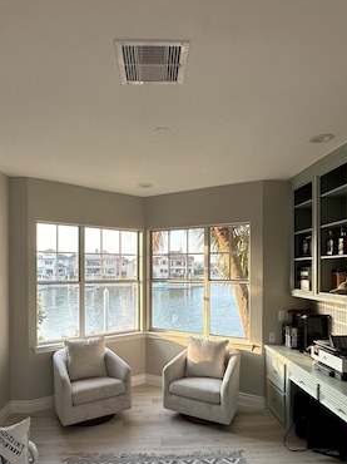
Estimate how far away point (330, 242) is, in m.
3.369
